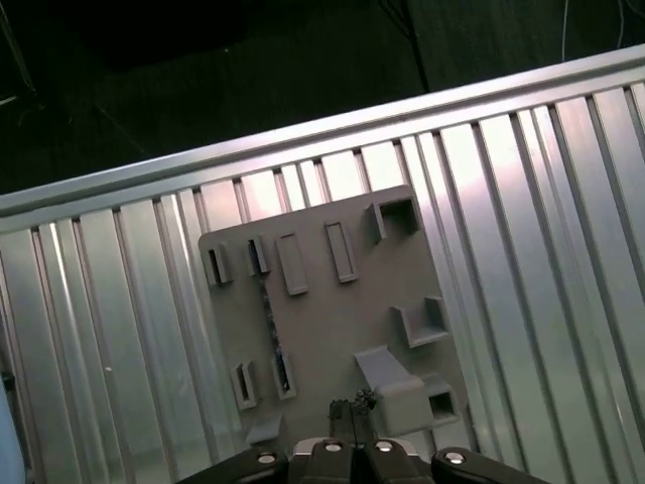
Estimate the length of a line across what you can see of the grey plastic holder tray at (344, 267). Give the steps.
Actual span ~ 19.8 cm
Opposite edges: (225, 354), (442, 300)
Apparent span = sqrt((442 - 225)**2 + (354 - 300)**2) = 224 px
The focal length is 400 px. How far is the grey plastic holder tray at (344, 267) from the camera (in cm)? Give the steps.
Depth = focal length * actual span / apparent span = 400 * 19.8 / 224 = 35.4 cm
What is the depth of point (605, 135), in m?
0.388
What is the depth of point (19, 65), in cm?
114.3
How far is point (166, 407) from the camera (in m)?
0.368
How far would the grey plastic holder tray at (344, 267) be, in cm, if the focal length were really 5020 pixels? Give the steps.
Depth = focal length * actual span / apparent span = 5020 * 19.8 / 224 = 443.7 cm
